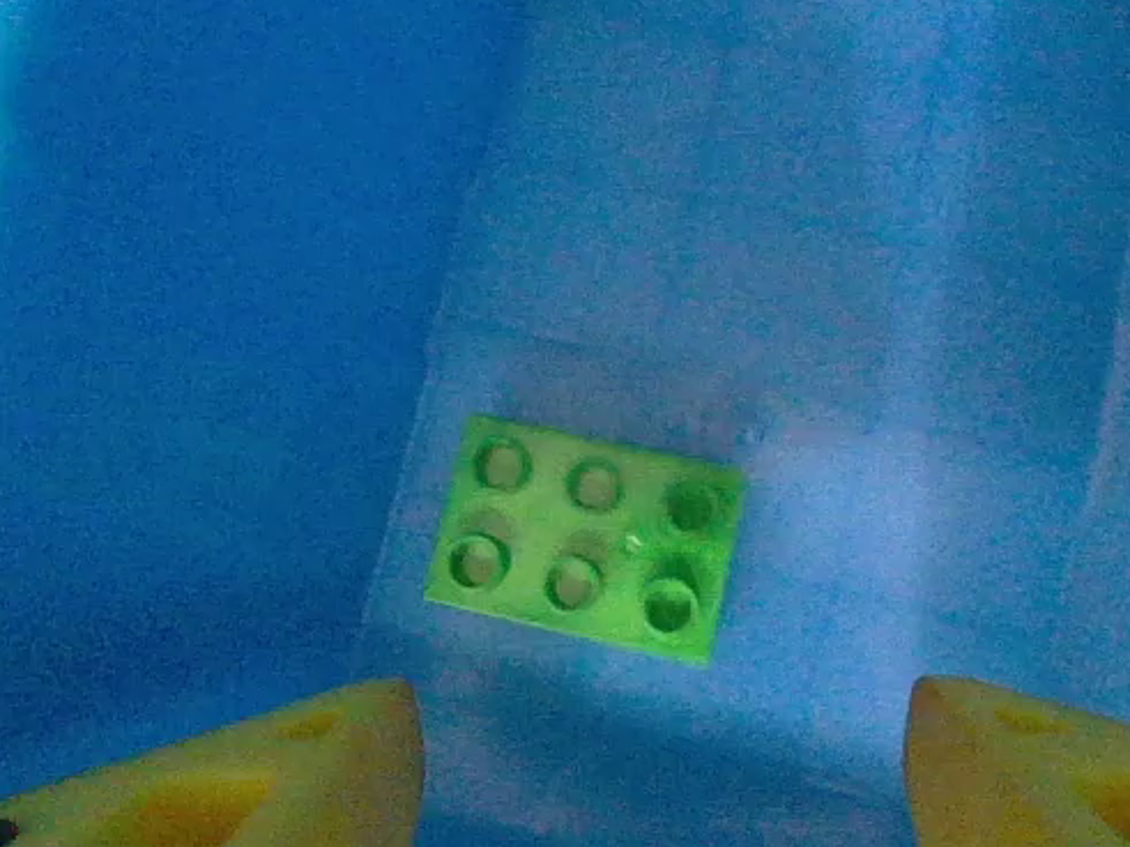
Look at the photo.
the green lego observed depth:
0.148 metres
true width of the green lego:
0.031 metres
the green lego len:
0.047 metres
